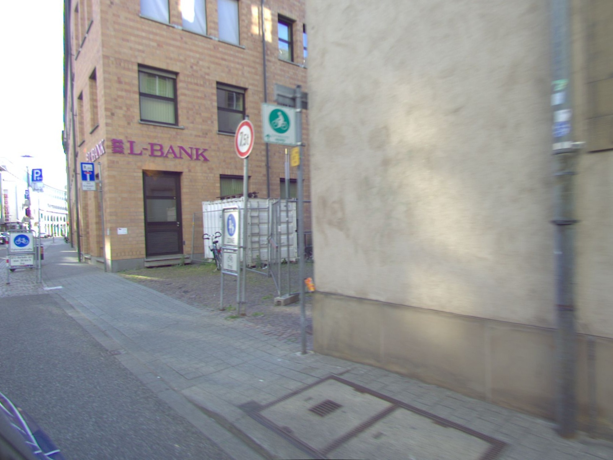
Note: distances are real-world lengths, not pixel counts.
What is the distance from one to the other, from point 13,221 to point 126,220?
8342cm

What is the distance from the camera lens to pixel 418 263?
3326 mm

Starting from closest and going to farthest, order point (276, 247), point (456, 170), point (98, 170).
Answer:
point (456, 170), point (276, 247), point (98, 170)

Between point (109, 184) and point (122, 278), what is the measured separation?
3.30m

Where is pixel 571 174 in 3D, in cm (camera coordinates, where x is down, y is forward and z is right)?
(-34, 238, 170)

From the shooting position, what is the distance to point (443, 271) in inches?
125

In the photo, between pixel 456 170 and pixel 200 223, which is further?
pixel 200 223

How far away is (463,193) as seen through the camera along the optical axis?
3.01m

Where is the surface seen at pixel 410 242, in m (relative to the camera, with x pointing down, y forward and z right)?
(0.11, 3.40, 0.94)

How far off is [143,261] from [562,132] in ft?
46.0

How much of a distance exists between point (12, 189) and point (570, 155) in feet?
321

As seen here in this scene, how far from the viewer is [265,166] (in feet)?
56.9

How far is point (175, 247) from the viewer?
49.9ft

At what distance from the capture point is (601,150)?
2309 millimetres

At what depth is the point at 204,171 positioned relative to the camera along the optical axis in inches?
612

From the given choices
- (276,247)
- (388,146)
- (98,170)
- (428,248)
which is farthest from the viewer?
(98,170)

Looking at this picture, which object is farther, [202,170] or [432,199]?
[202,170]

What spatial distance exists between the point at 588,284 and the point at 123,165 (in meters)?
14.3

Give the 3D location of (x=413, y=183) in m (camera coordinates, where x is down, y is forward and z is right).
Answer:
(-0.40, 3.35, 0.95)

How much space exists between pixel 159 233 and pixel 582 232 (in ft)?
47.7

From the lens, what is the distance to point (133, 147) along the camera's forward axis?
13946 millimetres

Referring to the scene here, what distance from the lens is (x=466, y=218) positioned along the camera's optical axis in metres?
3.00

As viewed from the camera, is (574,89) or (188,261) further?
(188,261)
